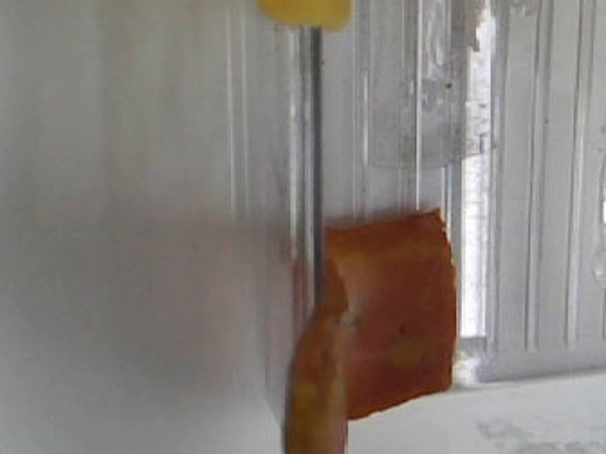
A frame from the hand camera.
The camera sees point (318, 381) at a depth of 11 centimeters.
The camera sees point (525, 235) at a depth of 21 centimeters.
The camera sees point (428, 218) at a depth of 20 centimeters.
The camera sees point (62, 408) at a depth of 19 centimeters.
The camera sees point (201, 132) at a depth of 19 centimeters.
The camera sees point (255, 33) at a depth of 19 centimeters.
